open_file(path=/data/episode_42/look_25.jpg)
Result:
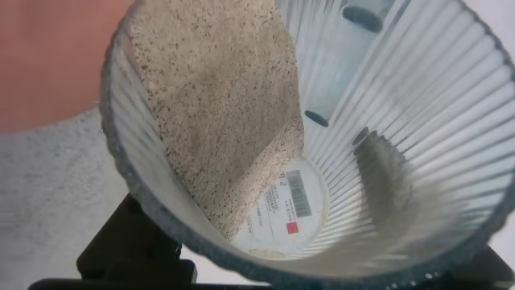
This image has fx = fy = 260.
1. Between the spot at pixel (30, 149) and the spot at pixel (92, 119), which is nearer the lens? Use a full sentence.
Checking the spot at pixel (92, 119) against the spot at pixel (30, 149), the one with less depth is the spot at pixel (30, 149).
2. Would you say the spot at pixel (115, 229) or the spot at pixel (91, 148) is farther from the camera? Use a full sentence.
Depth comparison of the spot at pixel (115, 229) and the spot at pixel (91, 148): the farther is the spot at pixel (91, 148).
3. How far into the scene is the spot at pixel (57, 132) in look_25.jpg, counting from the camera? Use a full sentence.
From the lens, the spot at pixel (57, 132) in look_25.jpg is about 17.6 cm away.
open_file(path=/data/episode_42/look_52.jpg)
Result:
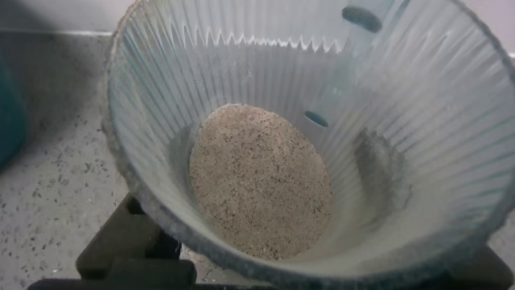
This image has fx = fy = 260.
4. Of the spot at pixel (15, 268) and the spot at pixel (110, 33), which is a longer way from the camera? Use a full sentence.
When the spot at pixel (15, 268) and the spot at pixel (110, 33) are compared by camera distance, the farther is the spot at pixel (110, 33).
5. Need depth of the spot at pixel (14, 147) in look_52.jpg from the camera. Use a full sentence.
In camera coordinates, the spot at pixel (14, 147) in look_52.jpg has a depth of 17.6 cm.
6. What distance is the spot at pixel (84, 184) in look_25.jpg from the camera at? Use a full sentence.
The camera sees the spot at pixel (84, 184) in look_25.jpg at a depth of 23.9 cm.
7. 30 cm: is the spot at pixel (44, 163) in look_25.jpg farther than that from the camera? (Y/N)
N
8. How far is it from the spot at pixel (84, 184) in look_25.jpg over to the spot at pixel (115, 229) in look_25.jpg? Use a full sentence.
The estimated distance from the spot at pixel (115, 229) in look_25.jpg to the spot at pixel (84, 184) in look_25.jpg is 20.4 cm.
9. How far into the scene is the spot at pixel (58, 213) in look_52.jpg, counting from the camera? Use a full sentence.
The depth of the spot at pixel (58, 213) in look_52.jpg is 16.3 cm.
